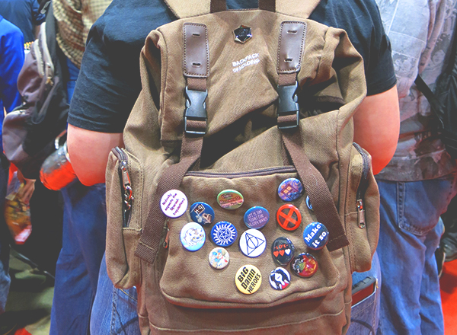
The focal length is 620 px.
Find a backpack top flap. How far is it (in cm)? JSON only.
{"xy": [245, 71], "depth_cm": 82.3}
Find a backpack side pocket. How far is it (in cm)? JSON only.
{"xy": [123, 218], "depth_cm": 84.0}
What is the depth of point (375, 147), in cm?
99.0
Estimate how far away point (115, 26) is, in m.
0.848
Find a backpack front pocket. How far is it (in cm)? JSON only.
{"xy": [222, 283], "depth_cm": 79.4}
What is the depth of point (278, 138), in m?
0.827
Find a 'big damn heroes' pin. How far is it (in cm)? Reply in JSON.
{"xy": [248, 279], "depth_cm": 79.4}
